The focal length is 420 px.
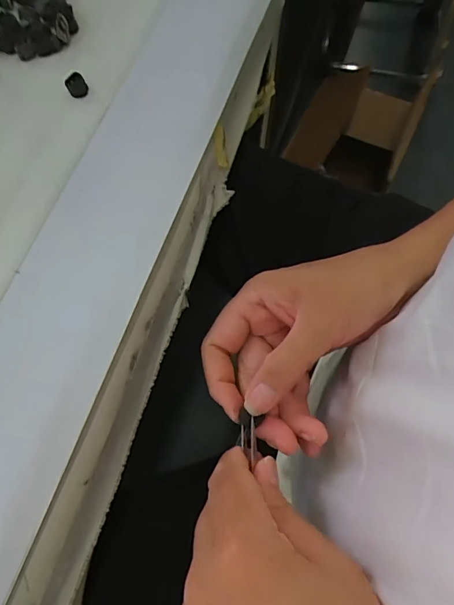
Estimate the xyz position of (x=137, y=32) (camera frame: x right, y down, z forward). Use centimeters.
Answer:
(-9.7, -29.3, 45.9)

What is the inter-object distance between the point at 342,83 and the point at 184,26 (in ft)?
2.836

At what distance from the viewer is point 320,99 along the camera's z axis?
48.16 inches

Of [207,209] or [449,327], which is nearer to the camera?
[449,327]

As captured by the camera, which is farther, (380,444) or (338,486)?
(338,486)

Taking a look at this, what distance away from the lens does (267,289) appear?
0.271 metres

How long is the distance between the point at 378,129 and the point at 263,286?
0.979m

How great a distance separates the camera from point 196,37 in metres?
0.492

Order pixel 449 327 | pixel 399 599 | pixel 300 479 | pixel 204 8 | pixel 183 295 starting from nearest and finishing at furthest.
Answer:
1. pixel 399 599
2. pixel 449 327
3. pixel 300 479
4. pixel 183 295
5. pixel 204 8

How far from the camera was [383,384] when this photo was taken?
0.786 feet

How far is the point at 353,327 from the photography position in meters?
0.250

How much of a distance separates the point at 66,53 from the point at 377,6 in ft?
5.381

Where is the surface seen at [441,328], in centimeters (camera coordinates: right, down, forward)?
(10.7, 1.3, 21.1)

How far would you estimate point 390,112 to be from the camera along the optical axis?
1.087 m

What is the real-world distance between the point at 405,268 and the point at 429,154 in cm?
134.8

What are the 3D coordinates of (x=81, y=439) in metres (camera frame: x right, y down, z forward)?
(-0.084, 0.079, 0.245)

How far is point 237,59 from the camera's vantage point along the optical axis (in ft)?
1.710

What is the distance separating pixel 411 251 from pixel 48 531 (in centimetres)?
26.9

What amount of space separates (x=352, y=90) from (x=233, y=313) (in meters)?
1.185

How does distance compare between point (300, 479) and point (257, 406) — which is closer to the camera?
point (257, 406)

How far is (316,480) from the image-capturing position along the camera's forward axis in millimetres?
273

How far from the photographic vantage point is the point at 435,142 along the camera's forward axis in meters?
1.393

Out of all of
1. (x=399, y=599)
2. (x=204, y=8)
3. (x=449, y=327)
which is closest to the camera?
(x=399, y=599)
